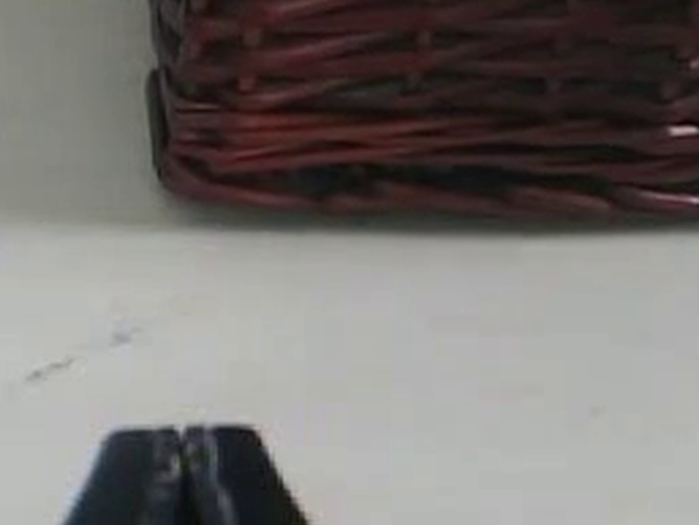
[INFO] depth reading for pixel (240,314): 401 millimeters
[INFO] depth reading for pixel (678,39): 403 millimeters
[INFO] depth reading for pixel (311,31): 390 millimeters
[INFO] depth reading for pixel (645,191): 438 millimeters
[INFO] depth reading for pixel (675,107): 421 millimeters
